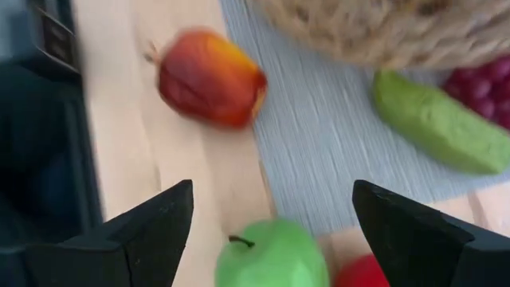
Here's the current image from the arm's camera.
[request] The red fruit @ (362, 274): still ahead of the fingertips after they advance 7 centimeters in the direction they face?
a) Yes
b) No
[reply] b) No
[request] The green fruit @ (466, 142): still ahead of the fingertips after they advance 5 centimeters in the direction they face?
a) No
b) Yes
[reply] b) Yes
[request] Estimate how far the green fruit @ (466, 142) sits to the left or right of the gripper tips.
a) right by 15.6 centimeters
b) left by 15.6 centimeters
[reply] a) right by 15.6 centimeters
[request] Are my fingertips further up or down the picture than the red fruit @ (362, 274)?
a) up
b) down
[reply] a) up
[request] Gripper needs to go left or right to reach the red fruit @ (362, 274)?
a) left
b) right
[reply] b) right
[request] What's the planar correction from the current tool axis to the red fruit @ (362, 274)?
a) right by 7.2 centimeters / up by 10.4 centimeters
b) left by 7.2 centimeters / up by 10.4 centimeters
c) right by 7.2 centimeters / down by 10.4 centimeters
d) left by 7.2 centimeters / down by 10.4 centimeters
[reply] c) right by 7.2 centimeters / down by 10.4 centimeters
